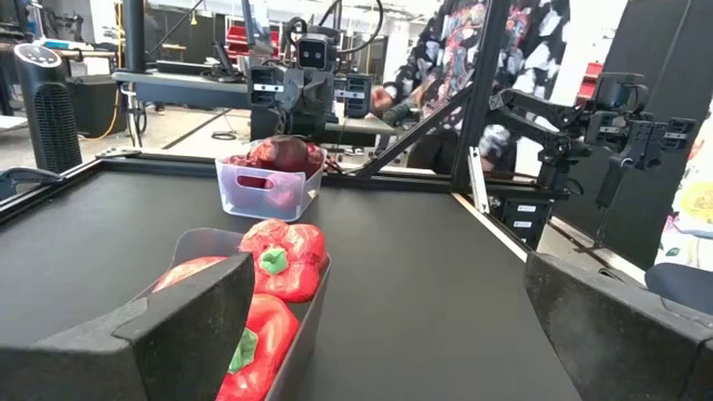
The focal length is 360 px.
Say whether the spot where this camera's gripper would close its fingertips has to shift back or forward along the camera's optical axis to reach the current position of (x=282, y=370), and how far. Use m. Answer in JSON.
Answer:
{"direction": "forward", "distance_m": 0.086}

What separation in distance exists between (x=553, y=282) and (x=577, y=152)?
33.56 inches

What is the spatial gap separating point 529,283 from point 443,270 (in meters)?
0.397

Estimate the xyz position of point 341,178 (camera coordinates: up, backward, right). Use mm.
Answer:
(55, -769, -39)

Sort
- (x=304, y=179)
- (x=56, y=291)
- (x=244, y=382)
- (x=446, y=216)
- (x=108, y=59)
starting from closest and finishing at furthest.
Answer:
(x=244, y=382) < (x=56, y=291) < (x=304, y=179) < (x=446, y=216) < (x=108, y=59)

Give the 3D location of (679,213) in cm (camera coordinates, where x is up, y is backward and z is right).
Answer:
(-4.9, -199.1, 178.3)

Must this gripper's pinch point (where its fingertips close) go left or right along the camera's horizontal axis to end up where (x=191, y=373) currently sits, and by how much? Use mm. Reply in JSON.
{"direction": "left", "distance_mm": 45}

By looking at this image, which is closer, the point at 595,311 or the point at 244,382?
the point at 595,311

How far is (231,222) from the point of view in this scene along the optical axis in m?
0.543

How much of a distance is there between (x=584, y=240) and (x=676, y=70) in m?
1.282

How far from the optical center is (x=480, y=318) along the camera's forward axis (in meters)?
0.400

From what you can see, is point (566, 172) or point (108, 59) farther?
point (108, 59)

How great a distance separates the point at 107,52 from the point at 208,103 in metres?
3.527

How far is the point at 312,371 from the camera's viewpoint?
302 millimetres

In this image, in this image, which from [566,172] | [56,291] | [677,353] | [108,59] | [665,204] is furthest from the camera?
[108,59]

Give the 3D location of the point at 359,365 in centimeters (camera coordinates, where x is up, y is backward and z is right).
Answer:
(-14.3, -31.8, 0.0)

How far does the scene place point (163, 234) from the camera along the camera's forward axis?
19.06 inches

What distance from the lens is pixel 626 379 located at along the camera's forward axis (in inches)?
2.82

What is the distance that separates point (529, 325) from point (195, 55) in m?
5.151

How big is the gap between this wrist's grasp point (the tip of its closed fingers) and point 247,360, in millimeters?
133

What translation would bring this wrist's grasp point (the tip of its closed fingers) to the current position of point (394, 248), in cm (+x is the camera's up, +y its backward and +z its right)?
(-4.6, -41.9, 4.2)

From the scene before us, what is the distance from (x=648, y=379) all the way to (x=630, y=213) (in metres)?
2.984

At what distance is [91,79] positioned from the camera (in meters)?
3.284

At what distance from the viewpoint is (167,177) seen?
2.236 feet

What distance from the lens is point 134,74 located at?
945 millimetres

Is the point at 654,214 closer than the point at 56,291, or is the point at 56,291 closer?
the point at 56,291

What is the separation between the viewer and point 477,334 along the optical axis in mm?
374
